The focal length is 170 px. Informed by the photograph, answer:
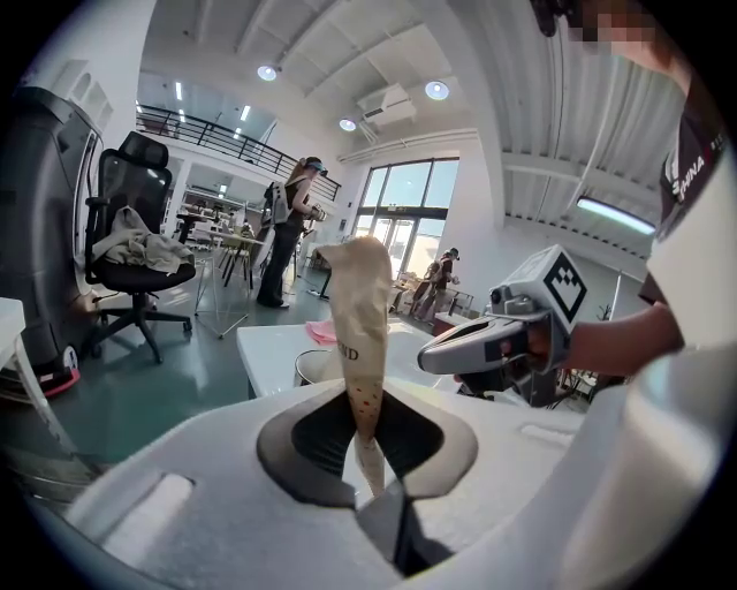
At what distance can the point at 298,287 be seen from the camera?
2.900 meters

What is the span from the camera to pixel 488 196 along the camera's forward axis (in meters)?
3.060

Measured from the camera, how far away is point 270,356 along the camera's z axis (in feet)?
1.019

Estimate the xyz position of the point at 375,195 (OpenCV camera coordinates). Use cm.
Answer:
(33.1, -323.0, 531.5)

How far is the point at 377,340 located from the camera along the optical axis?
79mm

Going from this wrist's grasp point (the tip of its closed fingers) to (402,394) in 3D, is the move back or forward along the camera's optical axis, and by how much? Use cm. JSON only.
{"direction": "back", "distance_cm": 2.8}

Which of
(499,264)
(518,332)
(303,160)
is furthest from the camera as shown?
(499,264)

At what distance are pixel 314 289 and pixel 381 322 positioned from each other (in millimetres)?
3095

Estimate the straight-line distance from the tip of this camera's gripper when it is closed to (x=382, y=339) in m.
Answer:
0.044

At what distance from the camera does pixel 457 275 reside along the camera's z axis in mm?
3522

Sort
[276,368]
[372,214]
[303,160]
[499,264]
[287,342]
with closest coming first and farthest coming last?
1. [276,368]
2. [287,342]
3. [303,160]
4. [499,264]
5. [372,214]

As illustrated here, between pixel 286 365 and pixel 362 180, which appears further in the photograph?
pixel 362 180

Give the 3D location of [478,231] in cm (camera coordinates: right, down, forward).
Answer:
(241.6, -132.9, 325.0)

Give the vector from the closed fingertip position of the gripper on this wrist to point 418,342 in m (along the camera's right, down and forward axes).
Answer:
(0.204, 0.149, 0.560)

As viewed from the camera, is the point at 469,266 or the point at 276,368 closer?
the point at 276,368

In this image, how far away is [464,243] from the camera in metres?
3.440

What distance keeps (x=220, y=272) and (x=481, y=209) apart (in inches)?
200.63

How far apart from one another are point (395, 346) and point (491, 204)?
412.6 centimetres

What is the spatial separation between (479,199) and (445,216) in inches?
36.80

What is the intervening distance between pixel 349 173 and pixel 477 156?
172.81 inches

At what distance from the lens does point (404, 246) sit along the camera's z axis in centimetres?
470.9

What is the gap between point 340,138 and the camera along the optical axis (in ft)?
16.686

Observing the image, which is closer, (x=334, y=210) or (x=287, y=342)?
(x=287, y=342)

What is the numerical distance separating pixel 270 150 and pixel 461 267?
252.58 inches

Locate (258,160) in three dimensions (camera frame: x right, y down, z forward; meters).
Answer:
(-3.206, -3.951, 3.966)

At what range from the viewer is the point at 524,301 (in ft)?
0.453

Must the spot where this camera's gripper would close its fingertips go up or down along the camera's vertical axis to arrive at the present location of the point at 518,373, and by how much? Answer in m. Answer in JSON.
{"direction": "down", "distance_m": 0.037}
